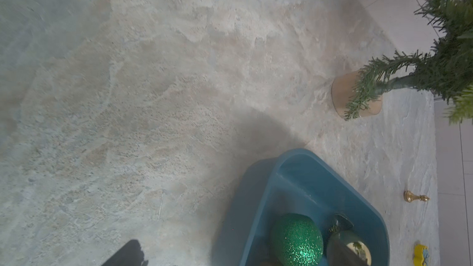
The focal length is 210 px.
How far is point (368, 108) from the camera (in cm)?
33.5
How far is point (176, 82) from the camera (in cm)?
21.5
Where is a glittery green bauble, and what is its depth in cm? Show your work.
Position in the image: (295, 236)
Opposite edges: (277, 257), (317, 227)
Apparent span = sqrt((317 - 277)**2 + (257 - 227)**2) = 50 px
True span ~ 5.4 cm
Depth = focal length * true span / apparent span = 210 * 5.4 / 50 = 22.7 cm
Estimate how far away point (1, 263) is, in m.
0.137
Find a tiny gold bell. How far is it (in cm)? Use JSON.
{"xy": [409, 196], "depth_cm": 47.5}
